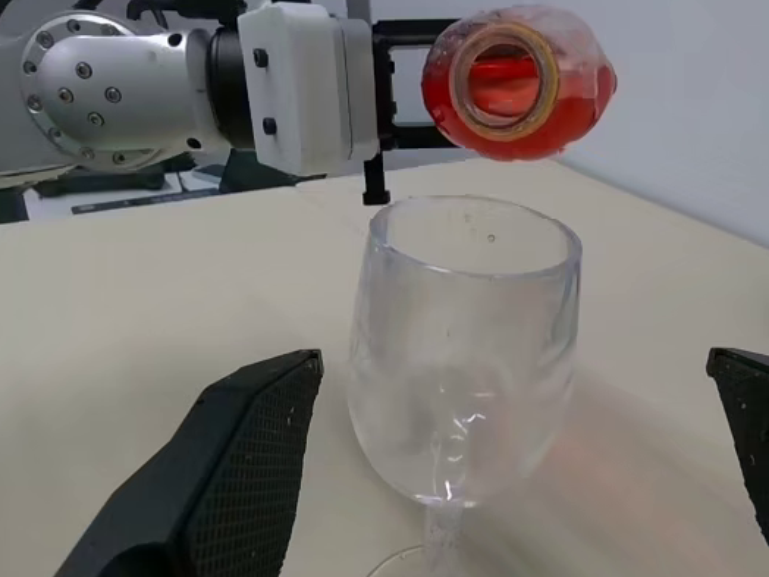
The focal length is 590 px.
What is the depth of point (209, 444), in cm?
6.6
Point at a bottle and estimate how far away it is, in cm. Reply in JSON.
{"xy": [518, 78], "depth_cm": 18.8}
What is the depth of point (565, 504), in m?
0.305
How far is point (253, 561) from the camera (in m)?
0.072
